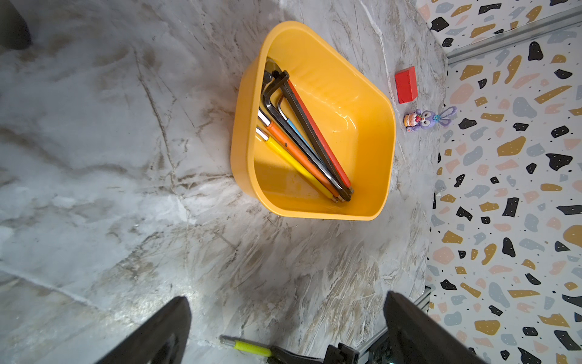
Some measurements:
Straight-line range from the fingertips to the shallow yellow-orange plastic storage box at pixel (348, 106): 284 mm.
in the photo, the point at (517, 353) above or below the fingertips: Below.
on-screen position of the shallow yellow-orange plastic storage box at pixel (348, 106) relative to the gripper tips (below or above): Above.
